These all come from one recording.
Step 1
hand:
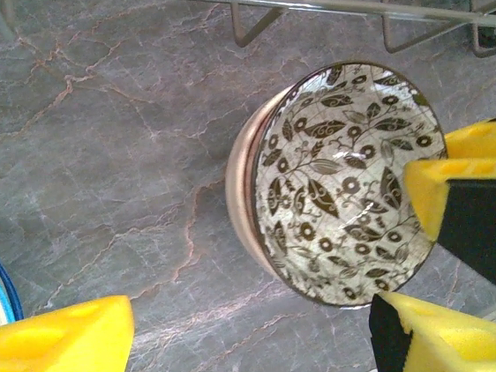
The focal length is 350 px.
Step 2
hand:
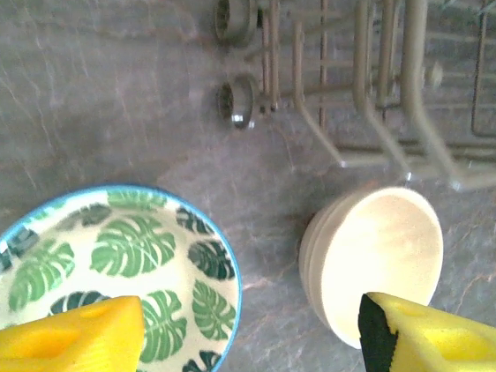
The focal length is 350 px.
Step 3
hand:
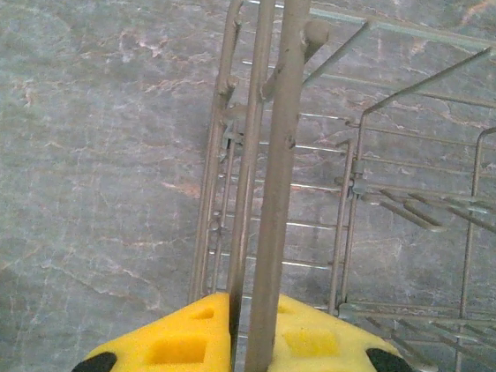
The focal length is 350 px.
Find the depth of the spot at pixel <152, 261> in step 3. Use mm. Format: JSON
{"result_mm": 290}
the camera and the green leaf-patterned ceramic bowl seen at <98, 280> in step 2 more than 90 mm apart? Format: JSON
{"result": true}
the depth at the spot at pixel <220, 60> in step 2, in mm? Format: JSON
{"result_mm": 233}
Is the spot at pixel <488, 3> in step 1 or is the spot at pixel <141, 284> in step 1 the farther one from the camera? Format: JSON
{"result": "spot at pixel <488, 3> in step 1"}
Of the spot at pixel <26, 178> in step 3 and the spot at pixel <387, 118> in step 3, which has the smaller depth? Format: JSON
{"result": "spot at pixel <26, 178> in step 3"}
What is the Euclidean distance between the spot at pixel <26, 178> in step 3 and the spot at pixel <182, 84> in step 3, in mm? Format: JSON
{"result_mm": 150}
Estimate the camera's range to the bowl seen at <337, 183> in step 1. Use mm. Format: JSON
{"result_mm": 206}
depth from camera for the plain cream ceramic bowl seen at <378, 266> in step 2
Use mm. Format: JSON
{"result_mm": 290}
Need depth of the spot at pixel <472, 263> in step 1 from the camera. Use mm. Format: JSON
{"result_mm": 159}
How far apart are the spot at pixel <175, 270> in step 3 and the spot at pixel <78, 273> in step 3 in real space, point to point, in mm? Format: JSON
{"result_mm": 78}
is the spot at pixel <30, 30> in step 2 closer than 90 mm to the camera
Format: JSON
{"result": false}
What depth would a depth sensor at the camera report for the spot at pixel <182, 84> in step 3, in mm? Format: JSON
{"result_mm": 300}
